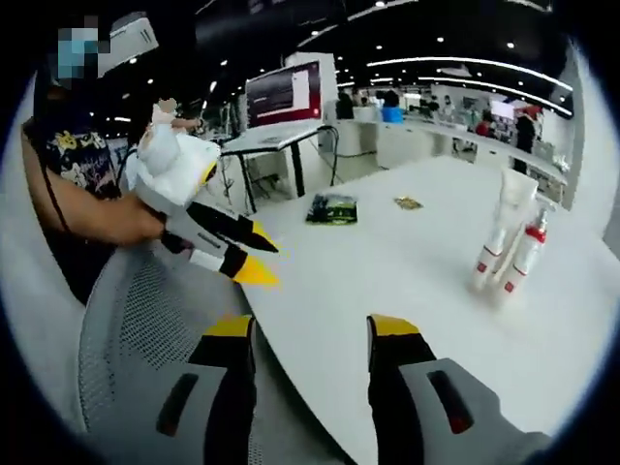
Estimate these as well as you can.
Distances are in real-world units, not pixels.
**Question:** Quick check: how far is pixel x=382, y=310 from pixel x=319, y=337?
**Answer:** approx. 0.093 metres

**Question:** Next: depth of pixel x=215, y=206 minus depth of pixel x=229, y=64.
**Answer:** approx. -3.174 metres

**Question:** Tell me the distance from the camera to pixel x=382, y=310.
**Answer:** approx. 0.254 metres

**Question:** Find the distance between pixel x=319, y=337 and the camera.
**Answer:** approx. 0.232 metres

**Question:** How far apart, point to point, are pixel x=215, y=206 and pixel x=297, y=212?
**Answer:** approx. 0.304 metres

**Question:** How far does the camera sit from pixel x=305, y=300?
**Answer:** approx. 0.285 metres

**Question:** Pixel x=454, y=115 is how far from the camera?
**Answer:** approx. 3.859 metres

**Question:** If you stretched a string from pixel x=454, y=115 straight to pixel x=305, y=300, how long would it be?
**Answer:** approx. 6.113 metres

